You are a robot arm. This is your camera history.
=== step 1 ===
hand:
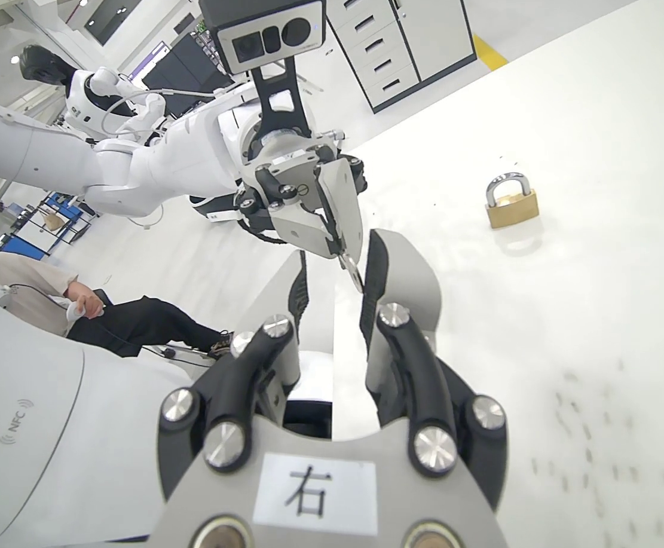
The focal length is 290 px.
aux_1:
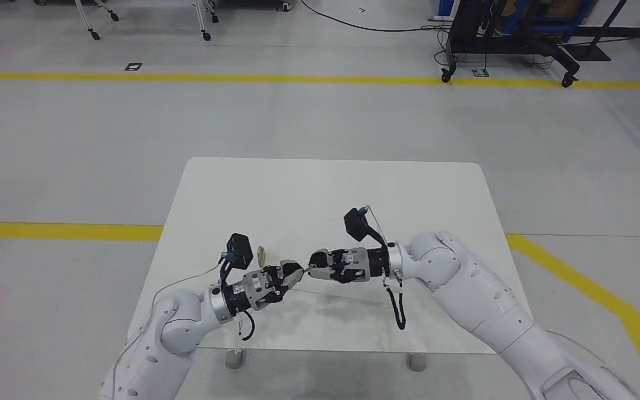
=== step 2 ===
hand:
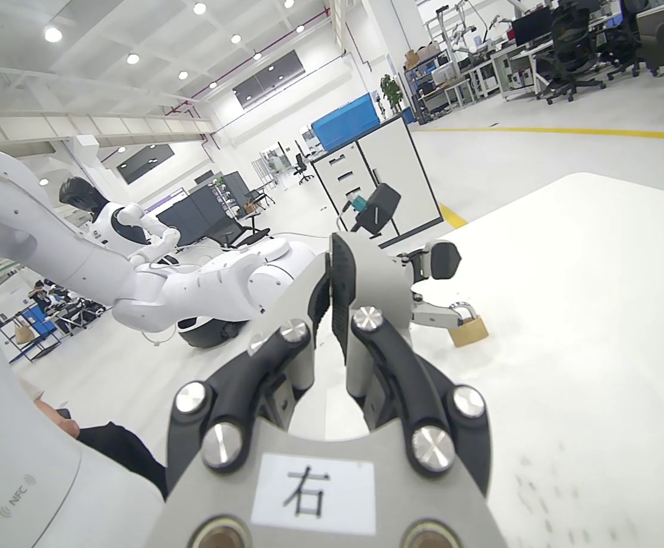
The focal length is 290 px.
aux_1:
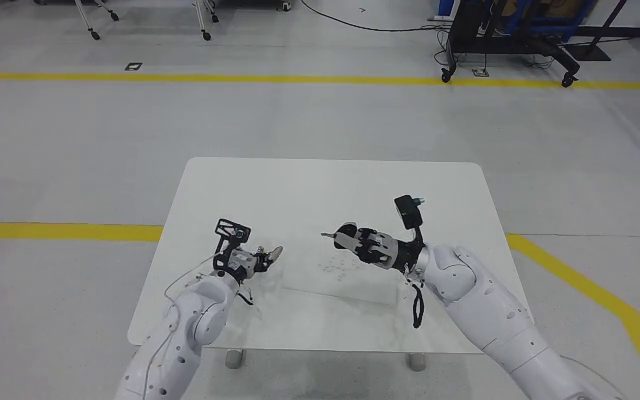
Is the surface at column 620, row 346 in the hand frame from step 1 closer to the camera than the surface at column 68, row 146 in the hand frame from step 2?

yes

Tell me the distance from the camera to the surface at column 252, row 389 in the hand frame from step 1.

2.9 inches

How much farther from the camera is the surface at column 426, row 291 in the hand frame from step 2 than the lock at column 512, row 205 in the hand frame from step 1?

9.6 inches

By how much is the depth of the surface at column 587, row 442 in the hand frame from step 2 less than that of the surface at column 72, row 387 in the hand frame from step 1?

1.4 inches

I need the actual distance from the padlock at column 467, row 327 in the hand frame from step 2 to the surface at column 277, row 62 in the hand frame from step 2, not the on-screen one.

287.8 inches

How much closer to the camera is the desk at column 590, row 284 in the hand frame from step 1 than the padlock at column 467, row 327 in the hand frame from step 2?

5.7 inches

